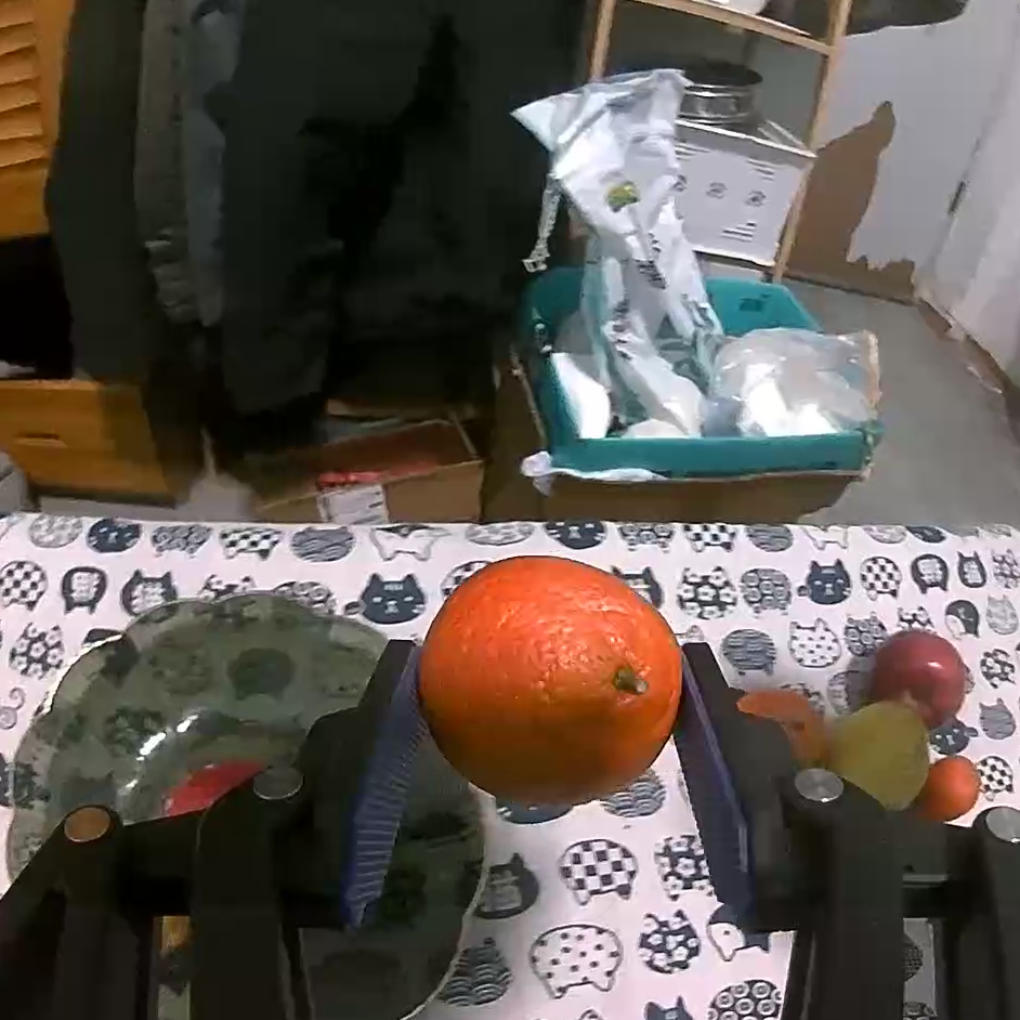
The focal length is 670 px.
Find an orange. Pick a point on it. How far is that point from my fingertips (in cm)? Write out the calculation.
Where the fingertips would meet: at (542, 658), depth: about 13.1 cm
Orange: at (550, 675), depth: about 9.5 cm
Forward = object depth - fingertip depth = 9.5 - 13.1 = -3.6 cm
Right of the fingertips: about 0.1 cm
Down from the fingertips: about -0.7 cm
Distance = sqrt(forward^2 + right^2 + down^2) = sqrt((-3.6)^2 + 0.1^2 + (-0.7)^2) = 3.7 cm
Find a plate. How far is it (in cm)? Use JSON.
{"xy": [201, 680], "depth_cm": 33.7}
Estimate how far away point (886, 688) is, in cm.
36.5
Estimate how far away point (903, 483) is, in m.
1.188
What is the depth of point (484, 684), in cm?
9.7
